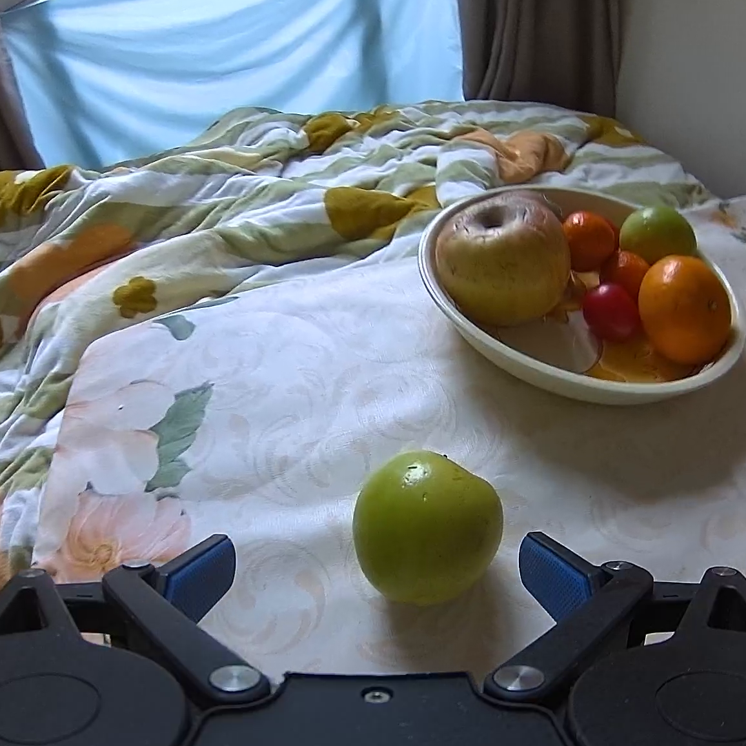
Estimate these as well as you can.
Q: Swiping on a touchscreen showing this image from the greenish apple at (658, 233) straight over to the large yellow-brown apple at (503, 261), would the swipe go left or right?
A: left
Q: If a bug swapped left and right in a detector, which object would it wrongly call the left one, the greenish apple at (658, 233) or the large yellow-brown apple at (503, 261)?
A: the greenish apple
Q: Suppose a robot drags the cream bowl at (532, 364) a little to the left. Relative to the image, is that toward the centre or away from the centre?
A: toward the centre
Q: With x growing to the right, is centre_x minus the cream bowl at (532, 364)'s x less than zero?
A: yes
